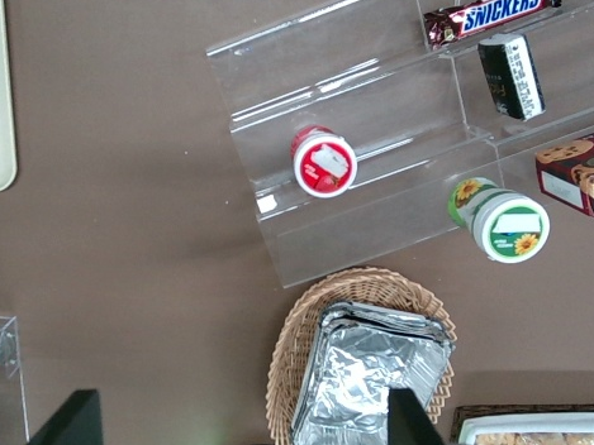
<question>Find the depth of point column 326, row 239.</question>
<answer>0.50m</answer>
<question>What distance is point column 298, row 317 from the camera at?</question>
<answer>0.62m</answer>
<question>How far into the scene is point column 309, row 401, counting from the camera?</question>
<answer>0.59m</answer>
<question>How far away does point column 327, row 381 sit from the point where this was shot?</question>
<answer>0.58m</answer>
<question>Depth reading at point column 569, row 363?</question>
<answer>0.70m</answer>
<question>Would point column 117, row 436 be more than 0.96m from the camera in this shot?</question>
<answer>Nope</answer>
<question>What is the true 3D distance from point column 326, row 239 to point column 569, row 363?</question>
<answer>0.43m</answer>
